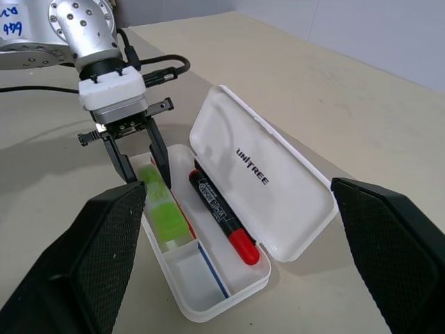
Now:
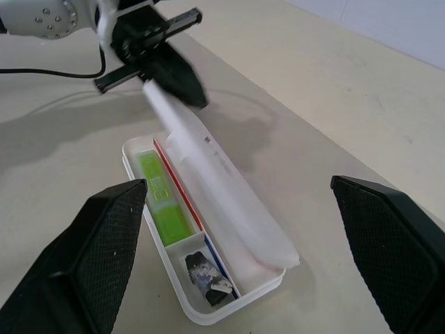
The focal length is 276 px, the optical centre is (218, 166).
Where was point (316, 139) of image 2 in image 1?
[300, 150]
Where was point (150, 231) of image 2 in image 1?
[149, 240]
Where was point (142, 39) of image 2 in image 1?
moved
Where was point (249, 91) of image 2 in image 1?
hidden
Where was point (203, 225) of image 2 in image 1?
[196, 233]
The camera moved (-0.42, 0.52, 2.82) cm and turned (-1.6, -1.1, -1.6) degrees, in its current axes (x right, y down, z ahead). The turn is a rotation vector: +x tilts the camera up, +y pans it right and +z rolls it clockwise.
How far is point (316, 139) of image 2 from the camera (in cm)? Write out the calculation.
Same point in image 1: (300, 150)
Lens distortion: small
Corrected for the turn = (300, 150) rotated by (1.6, 1.1, 1.6) degrees = (306, 145)
Shift in x = 306 - 316 = -10 px
Pixels from centre = 306 - 218 = 88 px
Depth = (focal length * move right - pixels from centre * move ahead) / shift = (276 * (-0.42) - 88 * 2.82) / (-10) = (-115.92 - 248.16) / (-10) = -364.08 / (-10) = 36.4 cm
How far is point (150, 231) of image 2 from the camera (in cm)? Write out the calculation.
Same point in image 1: (149, 240)
Lens distortion: small
Corrected for the turn = (149, 240) rotated by (1.6, 1.1, 1.6) degrees = (153, 230)
Shift in x = 153 - 150 = 3 px, too small to triangulate
Depth by eye ~ 24.7 cm
